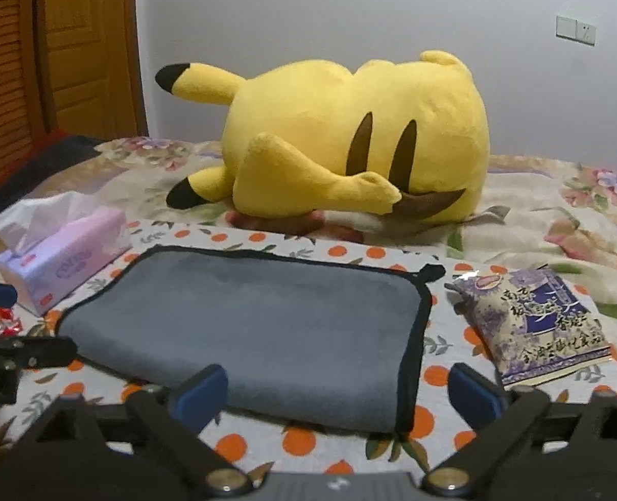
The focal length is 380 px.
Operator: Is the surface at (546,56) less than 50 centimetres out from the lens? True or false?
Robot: false
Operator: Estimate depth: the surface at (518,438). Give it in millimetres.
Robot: 61 millimetres
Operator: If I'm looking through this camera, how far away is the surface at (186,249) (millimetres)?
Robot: 410 millimetres
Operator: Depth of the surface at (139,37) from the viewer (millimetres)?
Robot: 1558 millimetres
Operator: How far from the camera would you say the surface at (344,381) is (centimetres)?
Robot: 21.9 centimetres
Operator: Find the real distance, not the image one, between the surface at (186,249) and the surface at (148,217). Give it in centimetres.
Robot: 20.9 centimetres
